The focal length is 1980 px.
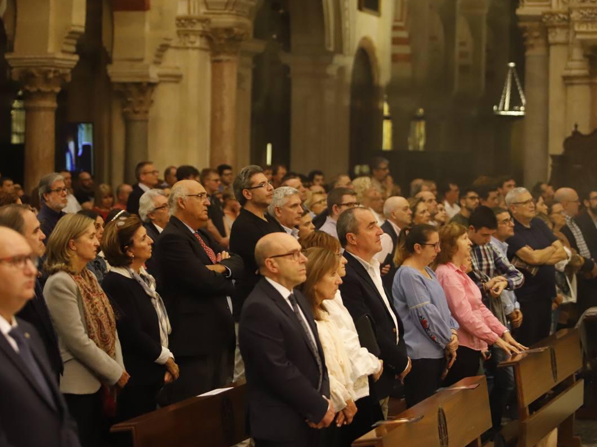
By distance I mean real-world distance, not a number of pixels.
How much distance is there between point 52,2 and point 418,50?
17.8 meters

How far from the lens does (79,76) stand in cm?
2883

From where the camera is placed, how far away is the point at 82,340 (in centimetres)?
839

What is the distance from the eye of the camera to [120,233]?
9.26 meters

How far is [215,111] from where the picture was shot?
27.3m

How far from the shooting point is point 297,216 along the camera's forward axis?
11392mm

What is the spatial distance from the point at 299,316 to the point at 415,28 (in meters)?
31.3

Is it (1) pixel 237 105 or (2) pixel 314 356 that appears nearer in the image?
(2) pixel 314 356

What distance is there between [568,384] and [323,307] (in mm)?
4550

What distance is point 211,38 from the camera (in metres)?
26.8

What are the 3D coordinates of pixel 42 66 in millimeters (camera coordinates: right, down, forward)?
(-2868, -1759, 22173)

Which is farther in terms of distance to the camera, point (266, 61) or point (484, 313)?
point (266, 61)

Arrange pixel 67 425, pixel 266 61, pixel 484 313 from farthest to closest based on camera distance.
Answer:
pixel 266 61
pixel 484 313
pixel 67 425

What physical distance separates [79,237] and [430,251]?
2.57m

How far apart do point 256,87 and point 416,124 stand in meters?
3.46

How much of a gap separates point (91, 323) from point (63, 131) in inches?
652

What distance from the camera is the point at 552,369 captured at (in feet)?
39.5

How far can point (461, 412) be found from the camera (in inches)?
369

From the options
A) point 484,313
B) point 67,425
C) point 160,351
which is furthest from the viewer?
point 484,313

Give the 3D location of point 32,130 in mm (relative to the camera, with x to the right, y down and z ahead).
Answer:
(-3087, -1082, 22955)

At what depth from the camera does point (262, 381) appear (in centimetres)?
791

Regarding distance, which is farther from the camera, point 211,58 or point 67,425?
point 211,58

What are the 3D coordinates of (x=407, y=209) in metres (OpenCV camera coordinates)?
(0.78, -0.10, 14.26)
